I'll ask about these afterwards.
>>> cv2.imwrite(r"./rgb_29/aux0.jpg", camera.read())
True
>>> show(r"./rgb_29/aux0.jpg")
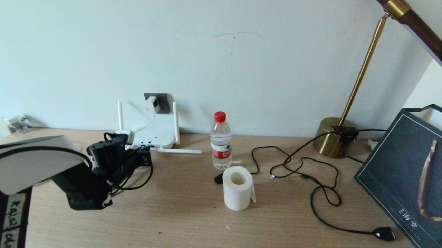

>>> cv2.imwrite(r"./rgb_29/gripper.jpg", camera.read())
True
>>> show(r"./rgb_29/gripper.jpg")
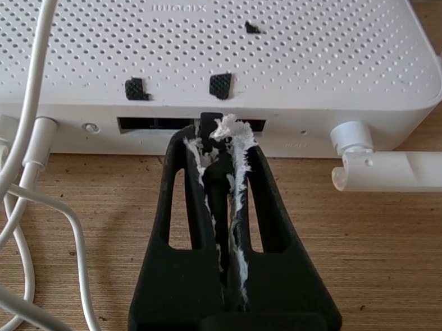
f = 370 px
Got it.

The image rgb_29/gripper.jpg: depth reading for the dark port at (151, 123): 137 mm
